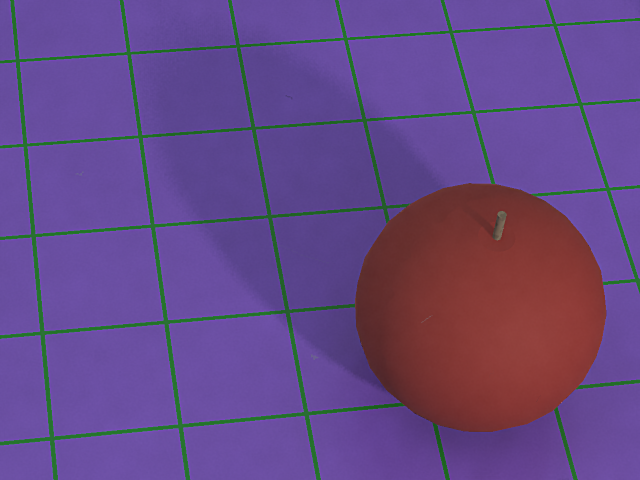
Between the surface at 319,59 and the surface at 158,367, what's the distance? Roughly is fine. 14cm.
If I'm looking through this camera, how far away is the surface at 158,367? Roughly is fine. 59cm.
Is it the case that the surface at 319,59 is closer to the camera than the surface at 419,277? No.
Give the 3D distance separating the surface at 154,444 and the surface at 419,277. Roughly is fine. 10cm.
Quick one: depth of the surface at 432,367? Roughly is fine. 54cm.
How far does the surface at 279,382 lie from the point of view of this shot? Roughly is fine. 59cm.
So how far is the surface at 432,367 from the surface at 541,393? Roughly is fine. 3cm.
